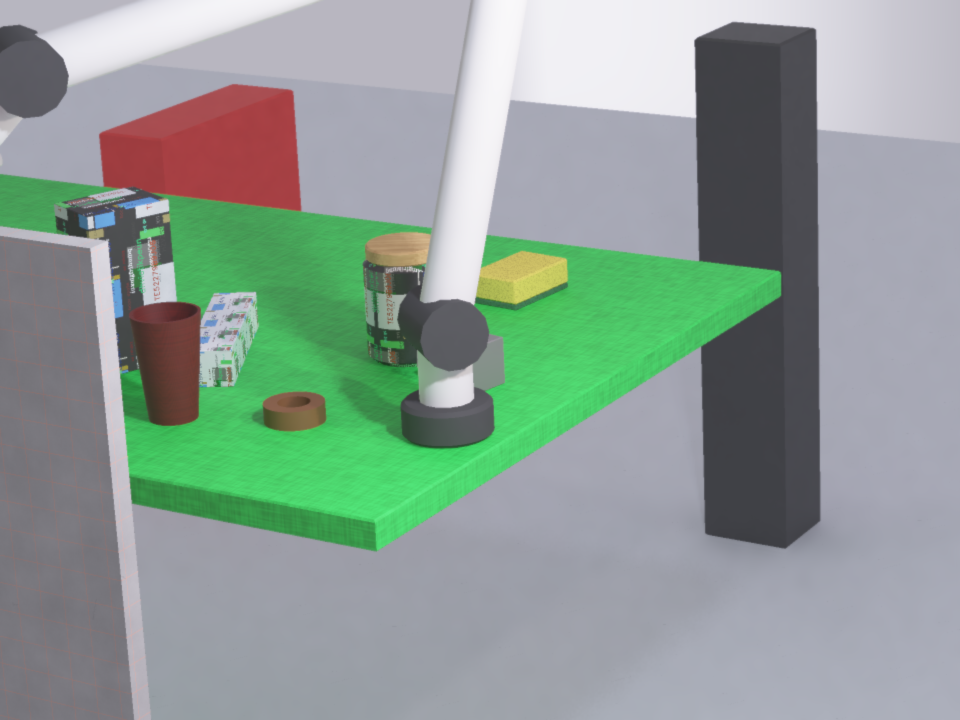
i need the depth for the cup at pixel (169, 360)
268cm
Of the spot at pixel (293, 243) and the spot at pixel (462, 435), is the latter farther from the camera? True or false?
False
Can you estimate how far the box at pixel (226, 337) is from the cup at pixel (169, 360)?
16cm
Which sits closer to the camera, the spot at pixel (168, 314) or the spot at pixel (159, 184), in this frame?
The spot at pixel (168, 314)
